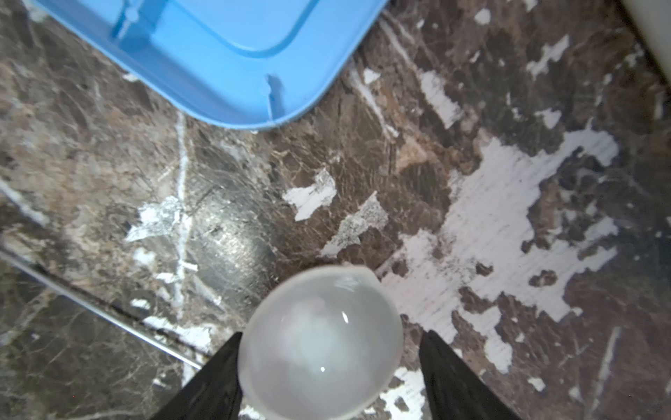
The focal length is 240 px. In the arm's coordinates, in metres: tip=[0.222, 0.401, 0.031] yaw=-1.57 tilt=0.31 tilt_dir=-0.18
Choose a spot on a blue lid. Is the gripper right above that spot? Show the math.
Blue lid: pixel (243, 62)
Spot straight below the gripper: (328, 314)
Offset right in the picture ≈ -0.033 m
Offset up in the picture ≈ 0.104 m
Picture right, in the arm's axes = (cos(yaw), sin(yaw)) = (cos(-1.57), sin(-1.57)) = (0.001, -1.000)
Picture up, in the arm's axes = (-sin(yaw), cos(yaw)) = (1.000, 0.001)
Move = offset right × picture right + offset up × picture up = -0.033 × (0.001, -1.000) + 0.104 × (1.000, 0.001) = (0.104, 0.033) m
New position = tip + move = (0.222, 0.401) + (0.104, 0.033) = (0.326, 0.434) m
Length of the move = √(0.104² + 0.033²) = 0.109 m
Lined up (within 0.02 m)? 0.109 ≥ 0.02, so no
